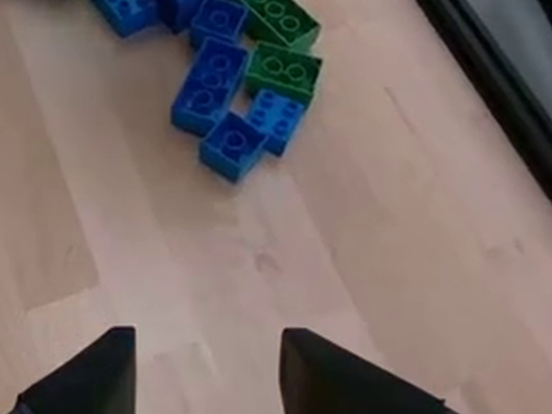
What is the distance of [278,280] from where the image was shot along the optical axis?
0.387 m

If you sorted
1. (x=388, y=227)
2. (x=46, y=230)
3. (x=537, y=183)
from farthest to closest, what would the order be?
(x=537, y=183) > (x=388, y=227) > (x=46, y=230)

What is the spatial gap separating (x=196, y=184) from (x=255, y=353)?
0.376 ft

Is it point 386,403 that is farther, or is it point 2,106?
point 2,106

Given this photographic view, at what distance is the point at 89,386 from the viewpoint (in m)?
0.075

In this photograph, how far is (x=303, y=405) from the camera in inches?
3.79

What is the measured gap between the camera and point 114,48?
1.437ft

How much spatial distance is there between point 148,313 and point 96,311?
0.031 metres

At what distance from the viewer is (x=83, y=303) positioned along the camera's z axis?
1.158 feet

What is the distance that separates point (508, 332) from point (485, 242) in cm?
5.9

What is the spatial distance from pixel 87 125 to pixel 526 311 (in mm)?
302

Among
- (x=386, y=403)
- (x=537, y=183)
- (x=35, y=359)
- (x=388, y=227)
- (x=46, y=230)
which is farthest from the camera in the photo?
(x=537, y=183)

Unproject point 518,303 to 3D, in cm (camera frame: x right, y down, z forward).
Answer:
(14.6, 6.1, 41.5)

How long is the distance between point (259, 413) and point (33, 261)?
160 mm

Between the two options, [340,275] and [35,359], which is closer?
[35,359]

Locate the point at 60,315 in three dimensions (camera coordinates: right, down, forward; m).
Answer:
(-0.126, 0.063, 0.347)

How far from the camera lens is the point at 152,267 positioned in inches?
14.67

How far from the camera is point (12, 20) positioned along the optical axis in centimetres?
43.1

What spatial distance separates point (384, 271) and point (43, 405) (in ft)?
1.150

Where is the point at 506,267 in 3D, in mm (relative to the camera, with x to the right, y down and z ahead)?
(143, 39, 425)

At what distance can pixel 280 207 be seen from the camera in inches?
16.13

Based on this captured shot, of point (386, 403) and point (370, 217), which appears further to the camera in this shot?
point (370, 217)

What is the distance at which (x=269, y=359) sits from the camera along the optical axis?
1.195ft
